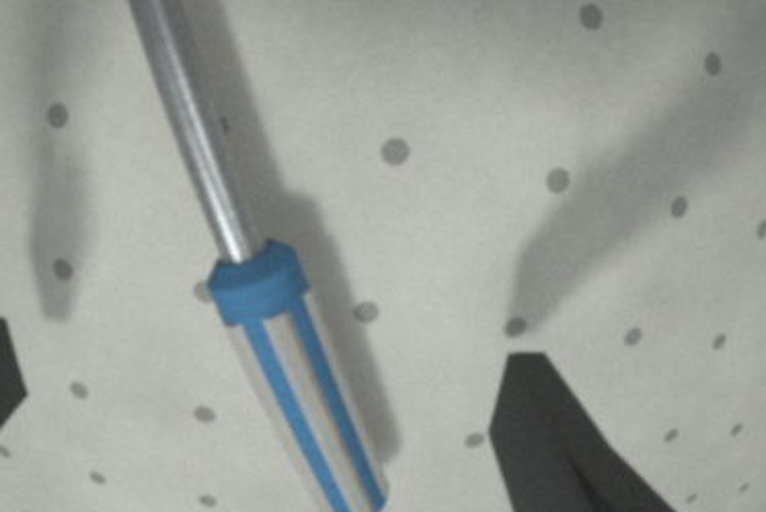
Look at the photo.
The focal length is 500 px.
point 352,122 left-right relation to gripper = right
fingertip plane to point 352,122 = 2.0 centimeters
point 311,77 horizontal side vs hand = right
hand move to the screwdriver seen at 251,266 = right 0.5 centimeters, then up 2.4 centimeters, then forward 0.3 centimeters
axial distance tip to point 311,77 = 1.9 centimeters
